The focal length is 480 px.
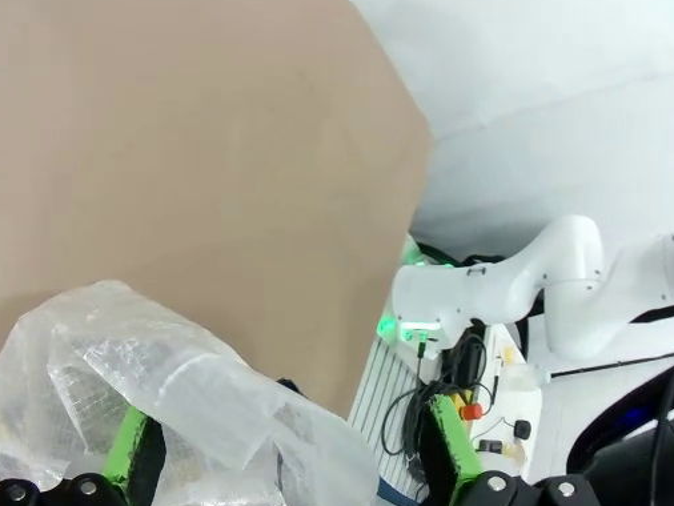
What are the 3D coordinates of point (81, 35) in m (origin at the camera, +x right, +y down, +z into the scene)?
(-0.203, -0.180, 0.326)

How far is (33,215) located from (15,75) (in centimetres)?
10.6

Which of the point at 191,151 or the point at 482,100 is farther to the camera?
the point at 482,100

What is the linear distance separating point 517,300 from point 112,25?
0.694m

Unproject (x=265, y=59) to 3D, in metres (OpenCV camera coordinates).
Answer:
(-0.076, -0.217, 0.506)

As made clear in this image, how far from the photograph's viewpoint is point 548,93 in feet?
4.018

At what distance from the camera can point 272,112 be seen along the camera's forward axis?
1.651ft

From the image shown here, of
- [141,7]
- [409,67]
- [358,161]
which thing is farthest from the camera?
[409,67]

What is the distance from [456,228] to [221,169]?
4.962 feet

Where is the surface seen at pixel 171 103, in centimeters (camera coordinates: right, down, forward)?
(-14.4, -13.4, 39.6)

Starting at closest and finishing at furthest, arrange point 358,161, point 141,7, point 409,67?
point 141,7 < point 358,161 < point 409,67

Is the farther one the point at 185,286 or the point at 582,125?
the point at 582,125

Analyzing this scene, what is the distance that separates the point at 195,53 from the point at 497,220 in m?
1.510

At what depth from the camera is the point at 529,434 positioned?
4.236ft

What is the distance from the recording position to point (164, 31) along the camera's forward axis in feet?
1.305

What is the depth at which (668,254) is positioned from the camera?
2.099ft

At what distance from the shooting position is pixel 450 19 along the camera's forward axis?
1100 millimetres

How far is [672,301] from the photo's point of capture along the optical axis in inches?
25.27

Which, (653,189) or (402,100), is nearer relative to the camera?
(402,100)

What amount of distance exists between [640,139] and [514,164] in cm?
42.9

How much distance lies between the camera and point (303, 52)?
561 millimetres

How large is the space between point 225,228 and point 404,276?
1.619 ft

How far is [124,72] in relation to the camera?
358mm
